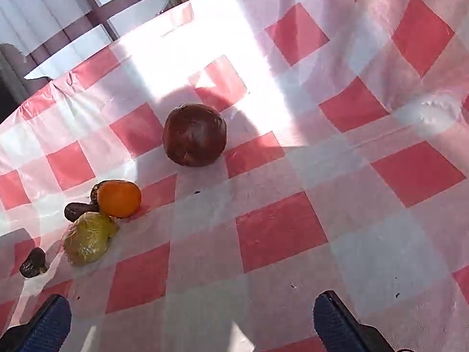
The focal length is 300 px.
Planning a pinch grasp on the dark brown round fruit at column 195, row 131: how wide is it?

about 0.062 metres

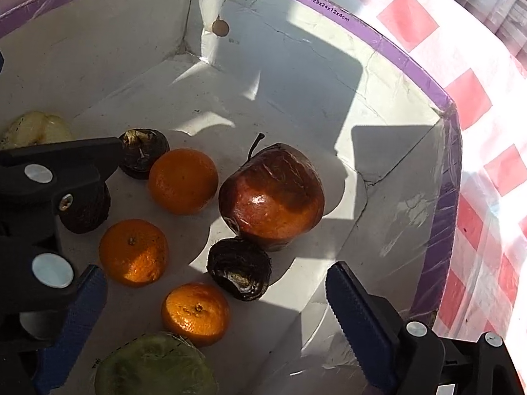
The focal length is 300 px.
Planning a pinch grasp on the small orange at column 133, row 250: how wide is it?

about 0.041 metres

